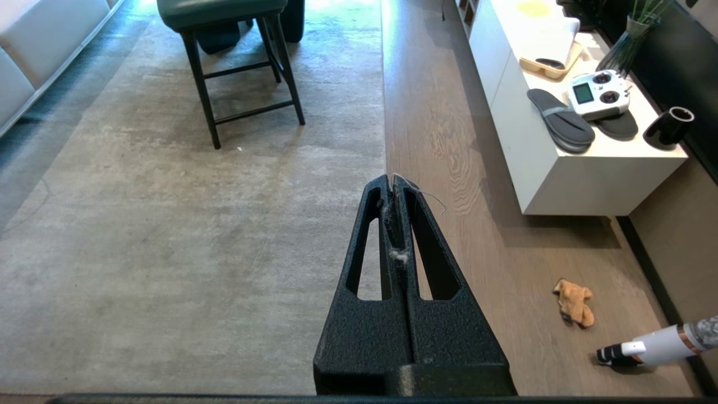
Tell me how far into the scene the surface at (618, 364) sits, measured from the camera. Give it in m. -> about 1.046 m
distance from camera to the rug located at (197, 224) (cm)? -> about 138.4 cm
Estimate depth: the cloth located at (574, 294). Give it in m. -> about 1.152 m
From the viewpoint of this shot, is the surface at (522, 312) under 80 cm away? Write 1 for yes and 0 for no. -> 0
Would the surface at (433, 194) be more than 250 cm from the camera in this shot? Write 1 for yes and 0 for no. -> 0
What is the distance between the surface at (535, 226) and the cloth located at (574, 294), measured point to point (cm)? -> about 31.1 cm
